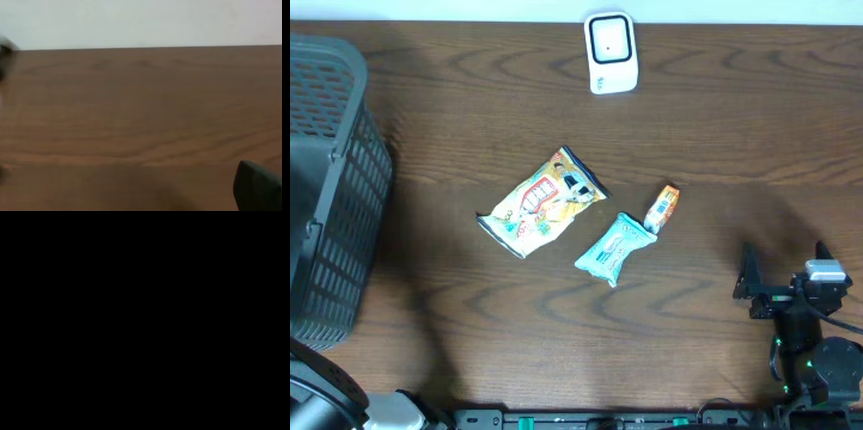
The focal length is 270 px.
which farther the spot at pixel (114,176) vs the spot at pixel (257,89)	The spot at pixel (257,89).
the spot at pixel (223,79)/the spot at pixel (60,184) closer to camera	The spot at pixel (60,184).
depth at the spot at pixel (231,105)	0.429 m.
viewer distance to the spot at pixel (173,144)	0.350 m.
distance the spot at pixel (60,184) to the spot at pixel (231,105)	0.273 m.
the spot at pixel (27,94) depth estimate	0.417 m.
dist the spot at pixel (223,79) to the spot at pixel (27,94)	0.330 m.
